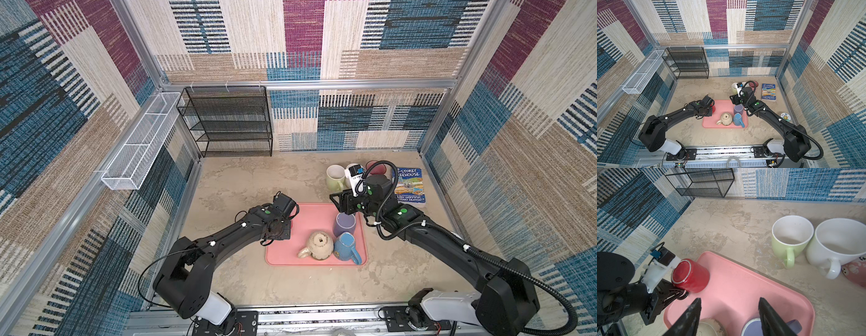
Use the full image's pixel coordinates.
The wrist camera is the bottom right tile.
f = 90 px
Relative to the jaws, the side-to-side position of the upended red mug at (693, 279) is 0.103 m to the left.
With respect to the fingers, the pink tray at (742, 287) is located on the right.
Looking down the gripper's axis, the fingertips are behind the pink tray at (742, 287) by 0.150 m.
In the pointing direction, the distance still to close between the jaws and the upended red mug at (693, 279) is 0.149 m.
